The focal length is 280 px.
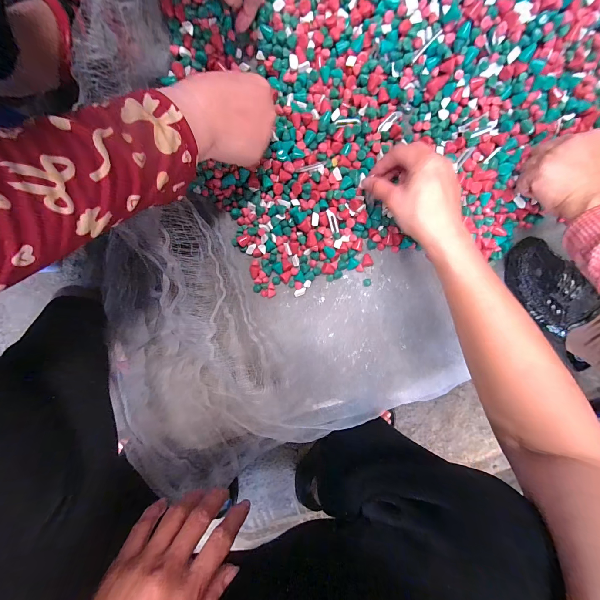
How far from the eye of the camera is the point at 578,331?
358 mm

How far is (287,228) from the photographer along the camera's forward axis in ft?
1.192

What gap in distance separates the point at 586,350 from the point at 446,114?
0.355m

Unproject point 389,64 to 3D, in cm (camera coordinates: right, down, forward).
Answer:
(10.8, -28.4, 33.6)

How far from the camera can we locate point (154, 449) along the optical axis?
36.2 centimetres

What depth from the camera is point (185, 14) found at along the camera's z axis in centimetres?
31.4

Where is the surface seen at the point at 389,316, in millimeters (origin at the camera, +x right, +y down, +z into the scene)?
(117, 22, 366)

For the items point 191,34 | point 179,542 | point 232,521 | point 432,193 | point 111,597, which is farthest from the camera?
point 191,34

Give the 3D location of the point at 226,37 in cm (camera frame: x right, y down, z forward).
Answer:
(-8.8, -31.4, 33.4)

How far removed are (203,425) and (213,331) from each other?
174 millimetres

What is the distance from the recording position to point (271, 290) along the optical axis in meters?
0.370

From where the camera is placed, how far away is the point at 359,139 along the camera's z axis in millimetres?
350

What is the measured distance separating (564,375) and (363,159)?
0.296 metres

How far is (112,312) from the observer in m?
0.343

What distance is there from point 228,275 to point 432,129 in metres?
0.319

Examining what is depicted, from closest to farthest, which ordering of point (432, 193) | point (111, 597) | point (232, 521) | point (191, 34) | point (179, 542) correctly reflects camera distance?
point (111, 597)
point (179, 542)
point (232, 521)
point (432, 193)
point (191, 34)

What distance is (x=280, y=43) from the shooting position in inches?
13.14

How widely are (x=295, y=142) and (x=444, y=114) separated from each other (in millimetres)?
190

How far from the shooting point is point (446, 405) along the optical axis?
555 millimetres

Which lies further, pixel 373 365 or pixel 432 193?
pixel 373 365

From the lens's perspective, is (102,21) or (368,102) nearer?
(102,21)

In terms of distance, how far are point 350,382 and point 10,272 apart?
0.336m
